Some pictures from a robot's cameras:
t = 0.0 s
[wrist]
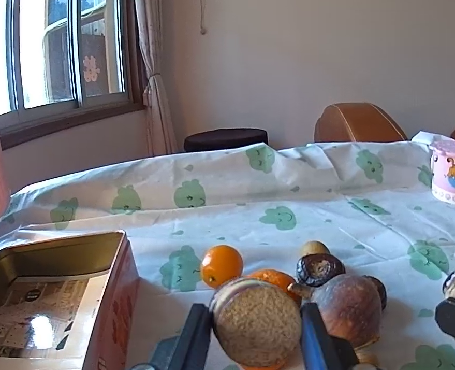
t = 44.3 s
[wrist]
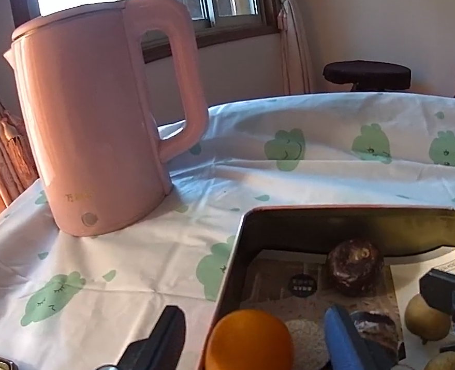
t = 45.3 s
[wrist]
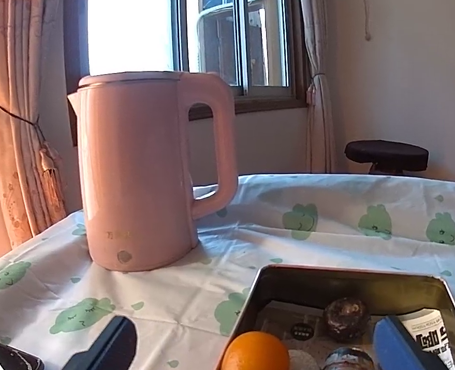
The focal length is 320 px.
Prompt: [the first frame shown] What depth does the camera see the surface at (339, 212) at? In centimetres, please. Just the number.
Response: 38.1

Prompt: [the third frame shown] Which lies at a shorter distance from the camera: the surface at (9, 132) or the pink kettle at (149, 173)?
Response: pink kettle at (149, 173)

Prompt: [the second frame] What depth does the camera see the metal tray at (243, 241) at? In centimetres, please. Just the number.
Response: 18.5

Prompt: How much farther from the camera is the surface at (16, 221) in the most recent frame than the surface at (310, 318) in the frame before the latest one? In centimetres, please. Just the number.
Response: 57.5

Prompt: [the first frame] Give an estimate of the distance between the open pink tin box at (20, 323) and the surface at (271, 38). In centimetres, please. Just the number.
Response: 256.6

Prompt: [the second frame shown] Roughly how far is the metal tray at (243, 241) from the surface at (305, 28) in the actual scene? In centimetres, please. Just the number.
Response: 248.3

